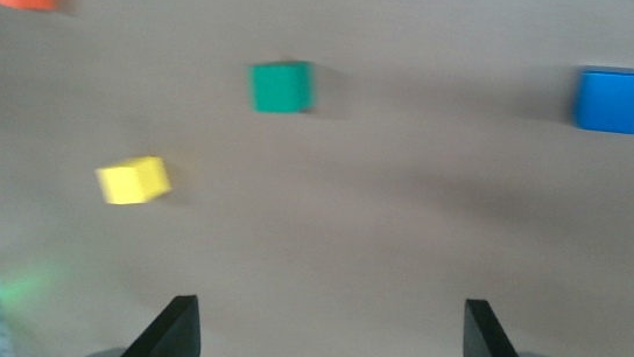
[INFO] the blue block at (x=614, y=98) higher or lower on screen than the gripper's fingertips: higher
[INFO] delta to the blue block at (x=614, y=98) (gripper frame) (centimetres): 21.8 to the right; 7.3 up; 21.2 forward
